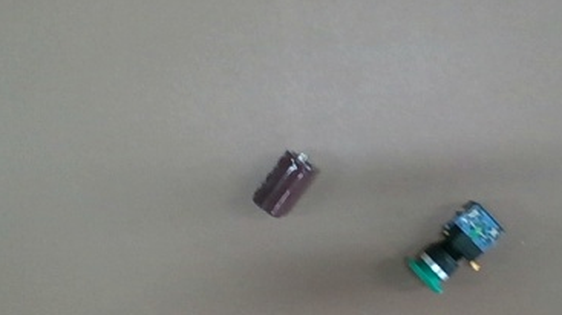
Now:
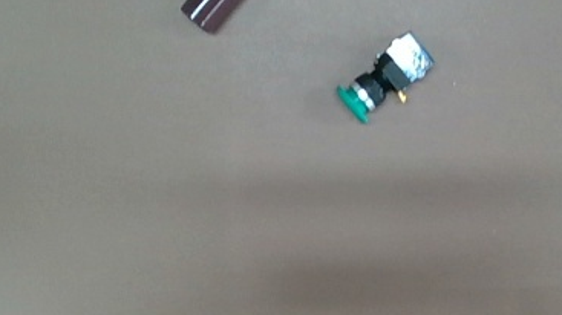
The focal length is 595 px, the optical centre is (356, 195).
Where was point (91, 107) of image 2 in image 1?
[168, 293]
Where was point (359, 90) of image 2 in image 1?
[431, 264]
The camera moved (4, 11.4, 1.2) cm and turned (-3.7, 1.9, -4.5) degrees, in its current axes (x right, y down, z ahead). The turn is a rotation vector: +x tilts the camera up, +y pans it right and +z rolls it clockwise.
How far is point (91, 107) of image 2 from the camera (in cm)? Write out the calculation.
Match in image 1: (168, 293)
Lens distortion: small
With the camera's turn undone = (168, 293) rotated by (3.7, -1.9, 4.5) degrees = (142, 239)
Disparity in y = 239 - 107 = 132 px
Pixels from centre = 239 - 195 = 44 px
Depth = (focal length × move down - pixels from centre × move ahead) / disparity = (595 × 11.4 - 44 × 1.2) / 132 = (6783 - 52.8) / 132 = 6730.2 / 132 = 51.0 cm
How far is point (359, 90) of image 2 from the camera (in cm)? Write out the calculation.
Match in image 1: (431, 264)
Lens distortion: small
With the camera's turn undone = (431, 264) rotated by (3.7, -1.9, 4.5) degrees = (407, 230)
Disparity in y = 230 - 90 = 140 px
Pixels from centre = 230 - 195 = 35 px
Depth = (focal length × move down - pixels from centre × move ahead) / disparity = (595 × 11.4 - 35 × 1.2) / 140 = (6783 - 42) / 140 = 6741 / 140 = 48.1 cm
